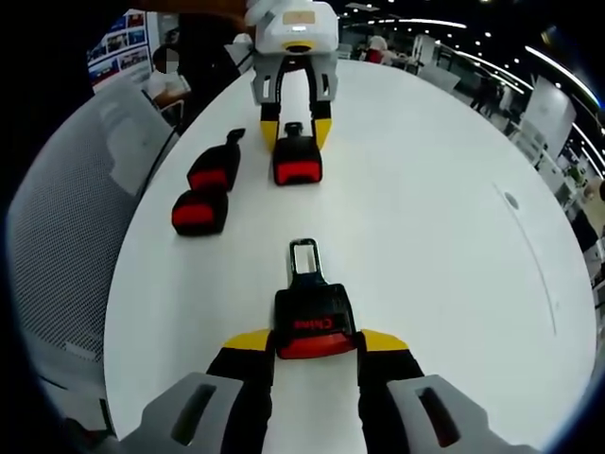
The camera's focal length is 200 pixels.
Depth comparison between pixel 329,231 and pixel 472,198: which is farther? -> Pixel 472,198
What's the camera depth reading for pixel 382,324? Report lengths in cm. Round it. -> 14 centimeters
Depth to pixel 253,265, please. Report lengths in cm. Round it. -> 16 centimeters
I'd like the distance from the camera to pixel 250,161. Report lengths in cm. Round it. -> 24 centimeters
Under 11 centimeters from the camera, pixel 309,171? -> No
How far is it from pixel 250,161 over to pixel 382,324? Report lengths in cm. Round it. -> 24 centimeters
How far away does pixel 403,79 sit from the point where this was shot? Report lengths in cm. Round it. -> 73 centimeters
